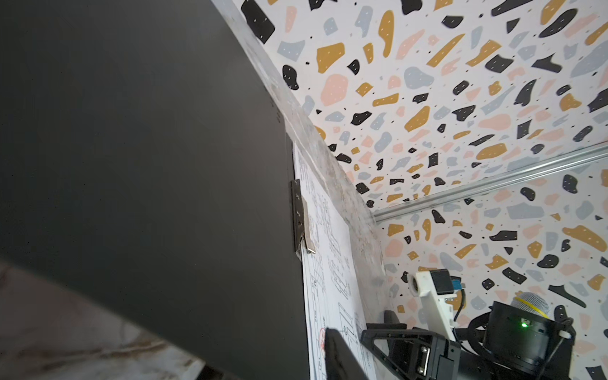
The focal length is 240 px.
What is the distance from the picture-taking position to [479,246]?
2.314 feet

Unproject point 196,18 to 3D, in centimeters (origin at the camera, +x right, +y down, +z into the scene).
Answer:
(-9.8, -14.4, 21.9)

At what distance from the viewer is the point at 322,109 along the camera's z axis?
511mm

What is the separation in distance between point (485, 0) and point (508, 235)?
0.557 meters

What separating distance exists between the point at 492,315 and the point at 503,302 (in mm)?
419

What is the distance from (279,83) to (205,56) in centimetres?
19.3

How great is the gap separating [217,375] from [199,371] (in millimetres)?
82

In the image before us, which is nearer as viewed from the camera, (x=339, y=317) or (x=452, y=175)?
(x=339, y=317)

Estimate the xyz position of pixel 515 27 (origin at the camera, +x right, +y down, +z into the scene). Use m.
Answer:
(0.334, -0.240, 0.433)

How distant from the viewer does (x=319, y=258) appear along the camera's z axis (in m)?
0.309

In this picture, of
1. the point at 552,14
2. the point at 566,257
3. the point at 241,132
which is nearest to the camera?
the point at 241,132

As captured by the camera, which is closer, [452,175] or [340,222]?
[340,222]

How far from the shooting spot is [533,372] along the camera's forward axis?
27.9cm

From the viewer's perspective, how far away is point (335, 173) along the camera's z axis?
0.526m

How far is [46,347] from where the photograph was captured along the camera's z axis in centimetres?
7.7

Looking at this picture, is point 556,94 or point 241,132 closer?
point 241,132

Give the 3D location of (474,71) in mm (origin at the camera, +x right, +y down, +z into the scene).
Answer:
(309, -200, 484)

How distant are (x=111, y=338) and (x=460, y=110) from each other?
652 mm

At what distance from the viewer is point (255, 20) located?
376mm

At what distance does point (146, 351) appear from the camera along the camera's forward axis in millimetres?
105

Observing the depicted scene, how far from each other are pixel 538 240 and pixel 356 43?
0.666 m

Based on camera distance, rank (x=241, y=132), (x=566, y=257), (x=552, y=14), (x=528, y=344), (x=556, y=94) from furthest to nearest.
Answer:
(x=566, y=257), (x=556, y=94), (x=552, y=14), (x=528, y=344), (x=241, y=132)

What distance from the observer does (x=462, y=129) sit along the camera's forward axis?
1.945ft
